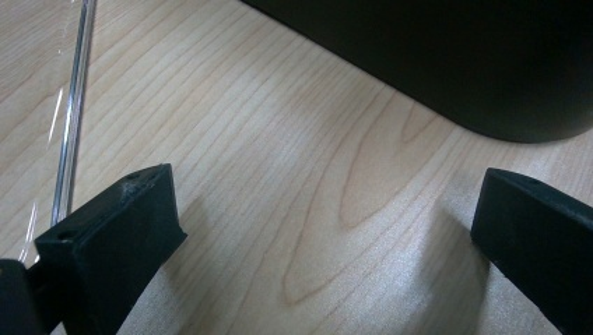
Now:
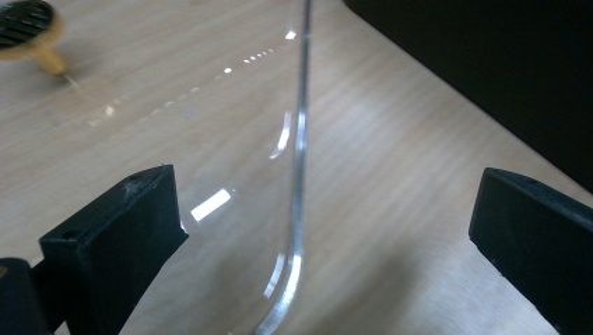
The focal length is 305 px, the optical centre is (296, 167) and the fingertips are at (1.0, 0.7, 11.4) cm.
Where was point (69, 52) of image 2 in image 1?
out of view
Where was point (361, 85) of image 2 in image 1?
[157, 28]
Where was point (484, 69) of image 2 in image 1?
out of view
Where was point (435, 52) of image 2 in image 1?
out of view
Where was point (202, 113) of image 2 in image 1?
out of view
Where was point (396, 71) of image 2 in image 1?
[199, 7]
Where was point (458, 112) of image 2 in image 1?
[268, 38]
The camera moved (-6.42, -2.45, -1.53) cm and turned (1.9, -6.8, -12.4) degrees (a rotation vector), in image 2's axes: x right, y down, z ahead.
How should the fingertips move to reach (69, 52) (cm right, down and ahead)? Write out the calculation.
In image 1: out of view, so can't triangulate
Depth by eye: about 16.9 cm
Right of the camera: about -12.7 cm
Down from the camera: about -6.5 cm
From the fingertips = (right, down, depth) - fingertips = (-12.7, -6.5, 16.9) - (1.0, 0.7, 11.4) = (-13.7, -7.2, 5.5) cm
Between the fingers? no
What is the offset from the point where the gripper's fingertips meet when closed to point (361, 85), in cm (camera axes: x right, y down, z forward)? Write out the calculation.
In image 1: (157, 28)
Lens distortion: small
With the camera's turn undone = (157, 28) rotated by (-1.9, 6.8, 12.4) degrees = (230, 24)
Parallax in x = 230 - 361 = -131 px
Pixels from centre = 230 - 296 = -66 px
Depth = (focal length * move right - pixels from centre * move ahead) / parallax = (305 * (-6.42) - (-66) * (-1.53)) / (-131) = (-1958.1 - 100.98) / (-131) = -2059.08 / (-131) = 15.7 cm
Right of the camera = (x - centre x) * depth / focal length = (361 - 296) * 15.7 / 305 = 3.3 cm
Down from the camera = (y - centre y) * depth / focal length = (85 - 167) * 15.7 / 305 = -4.2 cm
From the fingertips = (right, down, depth) - fingertips = (3.3, -4.2, 15.7) - (1.0, 0.7, 11.4) = (2.3, -4.9, 4.3) cm
Between the fingers? no
